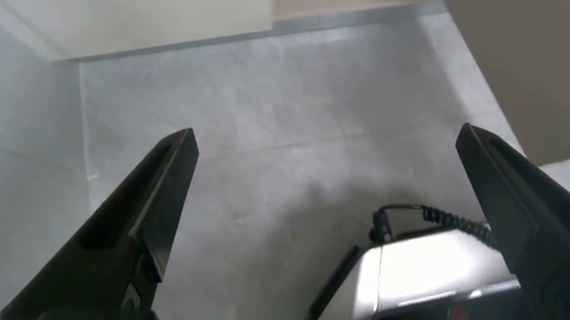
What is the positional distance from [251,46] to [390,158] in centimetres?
39.4

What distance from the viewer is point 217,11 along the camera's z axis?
568mm

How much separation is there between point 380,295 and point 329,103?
0.431 meters

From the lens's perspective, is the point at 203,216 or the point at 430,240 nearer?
the point at 430,240

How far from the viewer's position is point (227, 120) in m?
0.774

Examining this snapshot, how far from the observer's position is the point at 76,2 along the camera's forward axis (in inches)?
19.78

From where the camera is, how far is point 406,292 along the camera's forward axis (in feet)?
1.618

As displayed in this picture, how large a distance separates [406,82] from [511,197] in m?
0.750

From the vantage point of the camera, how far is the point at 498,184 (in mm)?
107

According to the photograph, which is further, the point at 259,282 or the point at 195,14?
the point at 259,282

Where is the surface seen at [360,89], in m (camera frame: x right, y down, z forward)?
(0.169, -0.158, 0.788)

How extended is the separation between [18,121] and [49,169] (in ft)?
0.332

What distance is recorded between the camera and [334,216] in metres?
0.760

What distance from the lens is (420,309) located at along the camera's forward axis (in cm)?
48.7

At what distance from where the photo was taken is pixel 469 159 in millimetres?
126

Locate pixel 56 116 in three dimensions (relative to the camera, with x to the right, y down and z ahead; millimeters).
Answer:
(-428, -81, 684)

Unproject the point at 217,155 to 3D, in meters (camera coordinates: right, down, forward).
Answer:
(-0.143, -0.011, 0.769)

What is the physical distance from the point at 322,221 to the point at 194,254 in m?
0.272

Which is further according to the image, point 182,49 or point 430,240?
point 182,49

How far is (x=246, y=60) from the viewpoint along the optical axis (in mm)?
771
